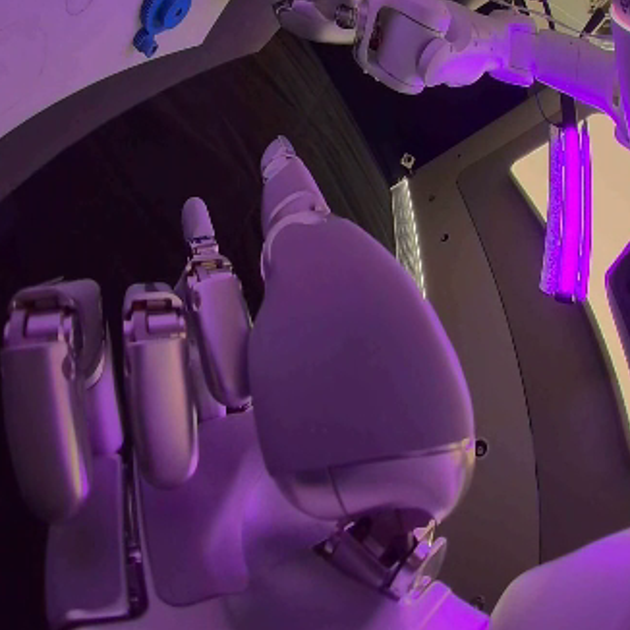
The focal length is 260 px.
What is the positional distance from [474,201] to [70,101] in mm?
2564

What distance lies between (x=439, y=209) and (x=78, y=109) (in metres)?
2.596

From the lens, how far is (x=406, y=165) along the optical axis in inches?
108.73

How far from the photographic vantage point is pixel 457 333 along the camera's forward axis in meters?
1.607

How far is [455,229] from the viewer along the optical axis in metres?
2.020

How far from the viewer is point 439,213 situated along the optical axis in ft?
7.308

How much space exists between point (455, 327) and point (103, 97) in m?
1.885

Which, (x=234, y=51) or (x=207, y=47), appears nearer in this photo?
(x=207, y=47)

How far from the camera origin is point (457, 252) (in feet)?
6.250

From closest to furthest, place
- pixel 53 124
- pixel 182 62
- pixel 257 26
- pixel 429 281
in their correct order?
pixel 53 124
pixel 182 62
pixel 257 26
pixel 429 281

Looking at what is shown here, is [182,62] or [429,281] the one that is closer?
[182,62]

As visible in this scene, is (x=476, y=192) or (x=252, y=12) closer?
(x=252, y=12)

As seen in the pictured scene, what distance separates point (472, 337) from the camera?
5.008ft

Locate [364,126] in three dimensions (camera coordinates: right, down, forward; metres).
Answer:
(0.606, -1.636, 2.561)

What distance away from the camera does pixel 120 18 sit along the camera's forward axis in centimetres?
11.1

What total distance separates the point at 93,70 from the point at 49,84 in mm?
52

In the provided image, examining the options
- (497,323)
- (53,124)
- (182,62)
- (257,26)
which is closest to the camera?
(53,124)

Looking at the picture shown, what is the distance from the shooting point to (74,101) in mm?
142

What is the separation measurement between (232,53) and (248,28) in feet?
0.231

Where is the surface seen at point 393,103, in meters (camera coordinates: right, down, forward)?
(0.927, -1.774, 2.389)

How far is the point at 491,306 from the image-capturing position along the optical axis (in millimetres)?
1529

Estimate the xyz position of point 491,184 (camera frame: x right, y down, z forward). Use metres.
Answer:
(1.619, -0.837, 1.947)

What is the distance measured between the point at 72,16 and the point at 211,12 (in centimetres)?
22.7
